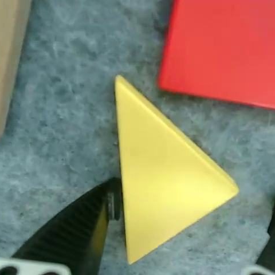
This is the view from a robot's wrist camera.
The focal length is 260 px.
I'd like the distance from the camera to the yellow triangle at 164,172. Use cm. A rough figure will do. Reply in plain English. The camera sees the yellow triangle at 164,172 at a depth of 10 centimeters.
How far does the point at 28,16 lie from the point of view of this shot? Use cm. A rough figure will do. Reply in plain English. The range from the camera to the point at 28,16 is 9 centimeters.
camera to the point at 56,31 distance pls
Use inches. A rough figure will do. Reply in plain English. From the viewpoint of this photo, the point at 56,31 is 3 inches away.
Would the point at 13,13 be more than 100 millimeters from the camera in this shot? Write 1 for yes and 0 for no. 0
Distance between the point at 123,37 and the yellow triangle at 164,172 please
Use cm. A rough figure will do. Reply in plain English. The distance separating the point at 123,37 and the yellow triangle at 164,172 is roughly 5 centimeters.
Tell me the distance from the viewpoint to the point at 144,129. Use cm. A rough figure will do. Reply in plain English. The distance from the camera to the point at 144,129 is 9 centimeters.
